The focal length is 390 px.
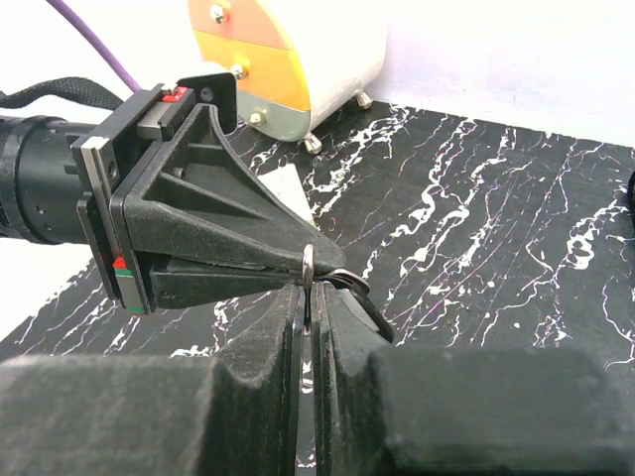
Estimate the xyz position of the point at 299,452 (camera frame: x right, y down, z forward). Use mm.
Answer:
(-17, 185, 341)

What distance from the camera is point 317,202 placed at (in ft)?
1.74

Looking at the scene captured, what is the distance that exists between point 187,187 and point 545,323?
13.69 inches

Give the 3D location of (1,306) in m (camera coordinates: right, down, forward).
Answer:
(-0.444, 0.091, 0.541)

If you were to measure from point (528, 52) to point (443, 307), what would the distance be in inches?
13.06

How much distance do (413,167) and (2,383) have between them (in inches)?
21.12

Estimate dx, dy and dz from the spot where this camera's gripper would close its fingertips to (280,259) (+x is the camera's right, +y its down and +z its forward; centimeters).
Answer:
(-0.6, -1.0, 0.0)

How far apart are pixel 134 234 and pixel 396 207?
390 mm

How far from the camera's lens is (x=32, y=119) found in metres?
0.17

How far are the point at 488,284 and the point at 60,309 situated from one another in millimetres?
540

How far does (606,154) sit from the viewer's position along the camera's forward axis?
18.42 inches

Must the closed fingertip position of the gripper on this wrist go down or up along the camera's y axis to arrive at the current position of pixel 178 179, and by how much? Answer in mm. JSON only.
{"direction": "up", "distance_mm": 41}

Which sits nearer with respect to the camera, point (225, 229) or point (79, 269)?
point (225, 229)

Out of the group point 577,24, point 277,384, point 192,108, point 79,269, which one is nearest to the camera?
point 277,384

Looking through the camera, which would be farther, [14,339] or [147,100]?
[14,339]

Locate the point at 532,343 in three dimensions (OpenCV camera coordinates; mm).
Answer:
(195, 93, 352)

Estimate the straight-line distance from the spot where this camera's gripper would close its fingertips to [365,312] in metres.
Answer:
0.03

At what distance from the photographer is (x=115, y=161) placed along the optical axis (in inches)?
5.57

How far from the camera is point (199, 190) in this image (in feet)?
0.51

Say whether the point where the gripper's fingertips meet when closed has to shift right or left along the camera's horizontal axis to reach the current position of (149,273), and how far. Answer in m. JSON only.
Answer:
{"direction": "left", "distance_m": 0.060}

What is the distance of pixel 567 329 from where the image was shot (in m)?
0.35

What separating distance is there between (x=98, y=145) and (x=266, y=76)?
0.42 m

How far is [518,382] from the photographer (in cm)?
3.2

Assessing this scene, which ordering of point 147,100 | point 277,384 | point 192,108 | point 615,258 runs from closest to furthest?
point 277,384, point 147,100, point 192,108, point 615,258

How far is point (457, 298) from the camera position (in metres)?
0.40

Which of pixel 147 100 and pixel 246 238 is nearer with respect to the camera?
pixel 246 238

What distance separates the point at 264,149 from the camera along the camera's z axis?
639 millimetres
